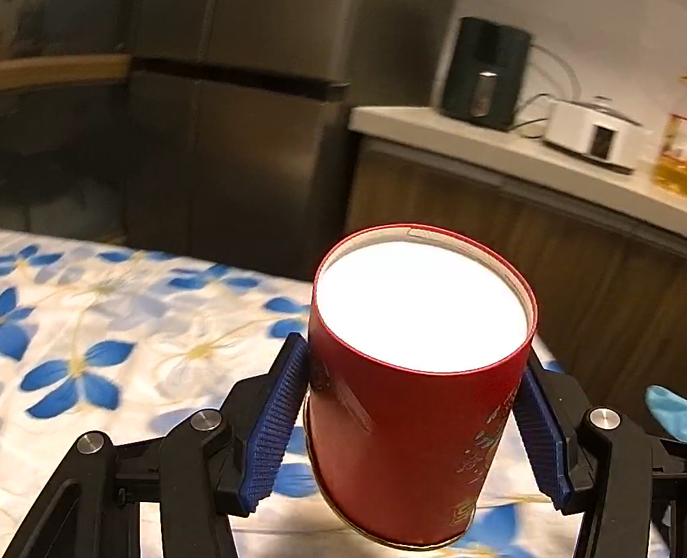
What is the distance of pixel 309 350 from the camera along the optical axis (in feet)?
0.329

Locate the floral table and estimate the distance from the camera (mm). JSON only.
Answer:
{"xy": [70, 350], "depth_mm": 295}

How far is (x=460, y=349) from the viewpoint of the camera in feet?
0.254

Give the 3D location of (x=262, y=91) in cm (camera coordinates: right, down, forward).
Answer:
(-17.8, -38.3, 79.3)

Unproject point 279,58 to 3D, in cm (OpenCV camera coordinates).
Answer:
(-14.2, -43.6, 74.8)

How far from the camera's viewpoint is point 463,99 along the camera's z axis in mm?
983

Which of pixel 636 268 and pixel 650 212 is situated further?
pixel 636 268

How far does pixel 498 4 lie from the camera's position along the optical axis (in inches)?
41.38

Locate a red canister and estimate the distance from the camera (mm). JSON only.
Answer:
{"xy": [404, 452], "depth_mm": 88}

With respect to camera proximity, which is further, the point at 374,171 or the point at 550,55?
the point at 550,55

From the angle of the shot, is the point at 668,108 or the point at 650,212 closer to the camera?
the point at 650,212

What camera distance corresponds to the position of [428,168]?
2.721 ft

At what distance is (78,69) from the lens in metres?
0.882

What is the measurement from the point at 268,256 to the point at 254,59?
43.9 centimetres

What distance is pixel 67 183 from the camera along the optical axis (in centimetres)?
104.8

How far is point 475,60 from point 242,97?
60.8 centimetres

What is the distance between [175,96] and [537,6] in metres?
1.109

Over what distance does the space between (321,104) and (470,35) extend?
529mm

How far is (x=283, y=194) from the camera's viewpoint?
86.5 centimetres
